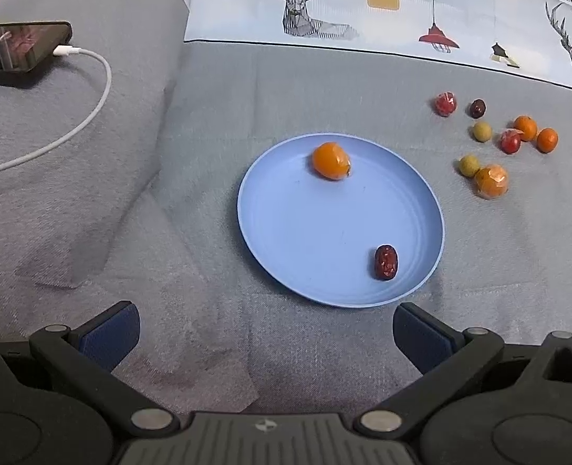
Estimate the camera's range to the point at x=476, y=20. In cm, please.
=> 60.3 cm.
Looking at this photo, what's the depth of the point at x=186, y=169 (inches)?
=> 15.8 in.
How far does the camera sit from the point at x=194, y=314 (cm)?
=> 28.1 cm.
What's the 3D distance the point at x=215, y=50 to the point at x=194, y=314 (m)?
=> 0.410 m.
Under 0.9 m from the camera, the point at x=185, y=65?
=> Yes.
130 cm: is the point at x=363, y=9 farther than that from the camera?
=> No.
